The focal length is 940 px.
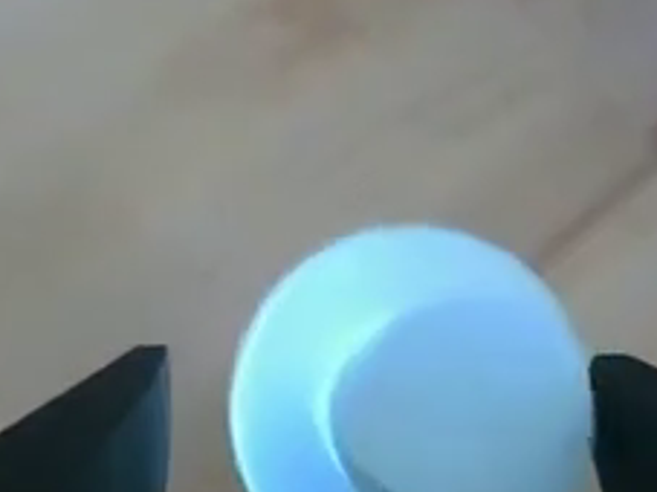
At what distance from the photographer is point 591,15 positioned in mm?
278

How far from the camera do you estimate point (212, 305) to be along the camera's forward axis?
0.256m

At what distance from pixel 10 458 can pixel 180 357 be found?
6.99 inches

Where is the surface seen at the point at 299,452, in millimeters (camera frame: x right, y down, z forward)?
(-3, 22, 101)

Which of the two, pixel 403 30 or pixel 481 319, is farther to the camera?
pixel 403 30

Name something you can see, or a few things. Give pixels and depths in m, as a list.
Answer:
- white paint bottle [412, 406]: 0.098 m

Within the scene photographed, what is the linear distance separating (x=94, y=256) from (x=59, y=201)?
1.8cm

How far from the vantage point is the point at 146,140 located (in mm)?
260

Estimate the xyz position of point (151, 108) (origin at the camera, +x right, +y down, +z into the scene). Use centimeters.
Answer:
(-5.0, -3.9, 26.1)

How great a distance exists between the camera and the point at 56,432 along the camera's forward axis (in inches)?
3.24

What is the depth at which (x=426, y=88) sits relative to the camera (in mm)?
270

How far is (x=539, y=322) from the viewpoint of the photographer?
0.337 ft

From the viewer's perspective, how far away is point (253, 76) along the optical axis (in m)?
0.265

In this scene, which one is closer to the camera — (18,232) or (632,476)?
(632,476)

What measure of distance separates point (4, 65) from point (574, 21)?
0.165m

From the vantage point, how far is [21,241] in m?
0.253
